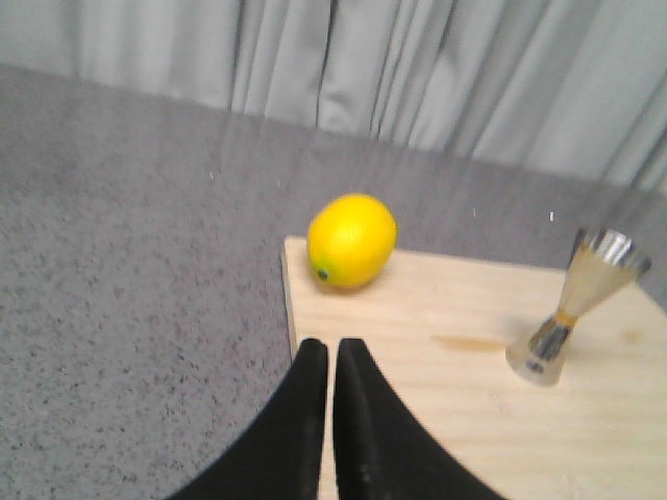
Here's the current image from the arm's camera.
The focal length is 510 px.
> What depth would a depth sensor at the camera report for pixel (373, 93), in centimeters?
71.8 cm.
> For pixel (140, 78) and pixel (11, 406), whose distance to the camera is larger?
Pixel (140, 78).
> Camera distance of pixel (511, 50), in centimeters?
73.1 cm.
> Please estimate how far pixel (140, 78) lies from pixel (511, 50). Give it in centimeters.
50.8 cm.
> Find out if pixel (586, 160) is farther than 40 cm from the camera
Yes.
> What's the camera depth reading for pixel (154, 420), in centimeters?
29.5 cm.
> Depth of pixel (598, 326) from the viewer, in centimeters?
46.4 cm.
